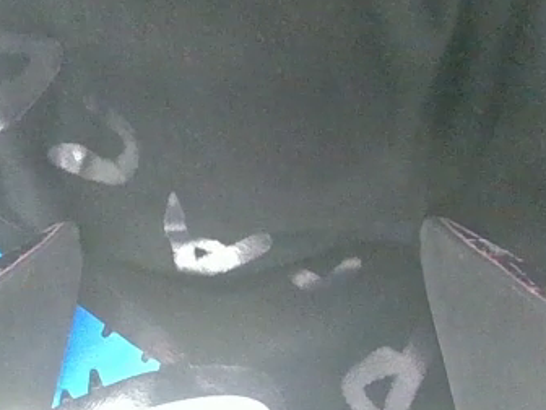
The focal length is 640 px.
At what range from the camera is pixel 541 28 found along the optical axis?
0.135 meters

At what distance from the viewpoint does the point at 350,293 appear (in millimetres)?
160

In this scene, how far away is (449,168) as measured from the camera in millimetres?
147

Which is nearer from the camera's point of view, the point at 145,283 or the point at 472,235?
the point at 472,235

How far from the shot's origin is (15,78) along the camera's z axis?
150 mm

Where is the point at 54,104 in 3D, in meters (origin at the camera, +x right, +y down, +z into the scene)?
(-0.052, -0.024, 0.151)

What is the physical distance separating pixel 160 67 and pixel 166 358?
71mm

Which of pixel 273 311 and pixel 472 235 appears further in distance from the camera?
pixel 273 311

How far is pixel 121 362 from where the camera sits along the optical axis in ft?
0.534

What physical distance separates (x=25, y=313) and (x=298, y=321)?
0.223 ft

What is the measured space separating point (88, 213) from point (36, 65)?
0.121ft

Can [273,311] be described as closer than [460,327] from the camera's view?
No

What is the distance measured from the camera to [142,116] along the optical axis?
5.91 inches

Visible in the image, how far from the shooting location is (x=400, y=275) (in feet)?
0.518

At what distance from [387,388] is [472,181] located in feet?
0.180

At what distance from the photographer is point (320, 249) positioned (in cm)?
15.8

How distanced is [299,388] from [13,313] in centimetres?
7.8

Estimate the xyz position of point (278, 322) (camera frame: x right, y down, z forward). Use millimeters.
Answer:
(1, 28, 161)

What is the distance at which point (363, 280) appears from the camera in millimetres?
159

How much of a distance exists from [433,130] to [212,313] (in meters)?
0.068

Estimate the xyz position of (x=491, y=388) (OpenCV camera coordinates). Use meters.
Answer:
(0.037, 0.031, 0.115)
